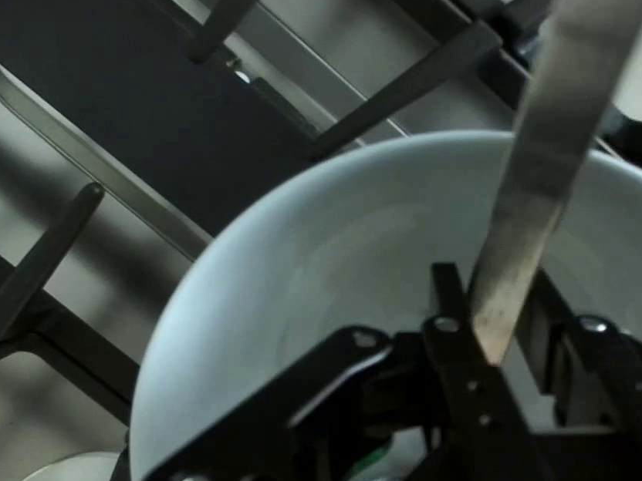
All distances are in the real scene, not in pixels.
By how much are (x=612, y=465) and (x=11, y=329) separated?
0.794 ft

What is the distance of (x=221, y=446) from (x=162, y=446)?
76 millimetres

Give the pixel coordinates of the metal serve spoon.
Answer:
[545, 153]

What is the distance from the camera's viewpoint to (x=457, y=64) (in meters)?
0.210

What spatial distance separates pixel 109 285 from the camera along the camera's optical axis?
30.0 centimetres

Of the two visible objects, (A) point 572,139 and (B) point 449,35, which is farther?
(B) point 449,35

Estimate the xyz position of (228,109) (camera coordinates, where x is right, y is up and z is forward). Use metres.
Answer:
(-0.040, 0.058, 0.255)

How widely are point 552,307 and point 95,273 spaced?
236 millimetres

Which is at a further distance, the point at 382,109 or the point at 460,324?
the point at 382,109

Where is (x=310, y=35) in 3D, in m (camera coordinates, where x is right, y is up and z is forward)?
(-0.005, 0.101, 0.280)

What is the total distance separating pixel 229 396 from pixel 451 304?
0.077 m

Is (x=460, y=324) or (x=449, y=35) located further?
(x=449, y=35)

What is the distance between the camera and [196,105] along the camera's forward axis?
25.7cm

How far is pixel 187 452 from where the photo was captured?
92mm

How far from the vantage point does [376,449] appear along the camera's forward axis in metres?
0.123

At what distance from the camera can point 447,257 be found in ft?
0.587

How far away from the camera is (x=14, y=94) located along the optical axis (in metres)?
0.282

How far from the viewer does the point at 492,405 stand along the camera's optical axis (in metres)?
0.091
